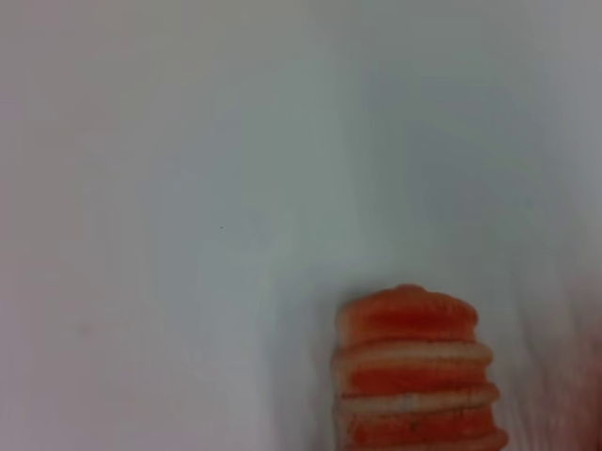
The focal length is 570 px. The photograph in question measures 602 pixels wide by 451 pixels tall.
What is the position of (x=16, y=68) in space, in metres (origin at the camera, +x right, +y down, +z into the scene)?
(-0.107, -0.062, 0.223)

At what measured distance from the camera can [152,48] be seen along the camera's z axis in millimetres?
242

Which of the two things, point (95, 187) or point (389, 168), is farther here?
point (389, 168)

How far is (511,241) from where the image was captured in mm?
271

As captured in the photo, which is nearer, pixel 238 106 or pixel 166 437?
pixel 166 437

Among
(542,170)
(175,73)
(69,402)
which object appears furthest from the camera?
(542,170)

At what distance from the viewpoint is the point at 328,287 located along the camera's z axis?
0.236m

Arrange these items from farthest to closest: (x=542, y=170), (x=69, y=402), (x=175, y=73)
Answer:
(x=542, y=170)
(x=175, y=73)
(x=69, y=402)

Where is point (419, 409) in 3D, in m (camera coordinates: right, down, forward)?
(0.041, 0.060, 0.190)

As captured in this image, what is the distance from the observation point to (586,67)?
316 millimetres

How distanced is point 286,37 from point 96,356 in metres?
0.160

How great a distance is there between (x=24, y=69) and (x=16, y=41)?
1.2cm

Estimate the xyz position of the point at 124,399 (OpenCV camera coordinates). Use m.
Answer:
(-0.059, 0.060, 0.201)

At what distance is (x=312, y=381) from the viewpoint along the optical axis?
0.730ft

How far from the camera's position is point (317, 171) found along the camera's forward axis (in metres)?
0.250

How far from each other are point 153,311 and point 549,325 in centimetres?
17.7

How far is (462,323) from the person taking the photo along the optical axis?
0.210 metres

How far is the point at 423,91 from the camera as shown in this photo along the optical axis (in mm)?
280

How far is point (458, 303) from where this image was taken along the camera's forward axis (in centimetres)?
21.2

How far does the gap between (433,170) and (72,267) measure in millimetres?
162

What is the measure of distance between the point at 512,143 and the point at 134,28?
186 mm

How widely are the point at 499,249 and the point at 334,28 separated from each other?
0.130m

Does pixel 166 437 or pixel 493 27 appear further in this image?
pixel 493 27
